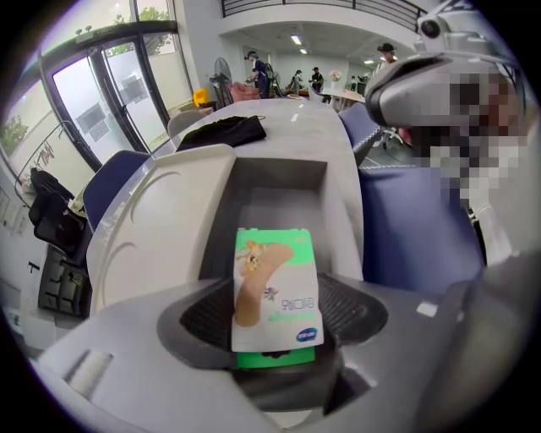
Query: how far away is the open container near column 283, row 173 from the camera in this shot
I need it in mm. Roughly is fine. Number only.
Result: 169
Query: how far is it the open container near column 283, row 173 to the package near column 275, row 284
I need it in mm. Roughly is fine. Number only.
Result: 136
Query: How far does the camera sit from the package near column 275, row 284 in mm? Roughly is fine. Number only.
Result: 94
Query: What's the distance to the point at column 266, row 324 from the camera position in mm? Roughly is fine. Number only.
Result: 77
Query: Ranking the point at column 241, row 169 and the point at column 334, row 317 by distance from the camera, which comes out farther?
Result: point at column 241, row 169
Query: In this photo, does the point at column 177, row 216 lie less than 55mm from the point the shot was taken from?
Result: No.
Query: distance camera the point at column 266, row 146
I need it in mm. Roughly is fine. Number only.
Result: 281
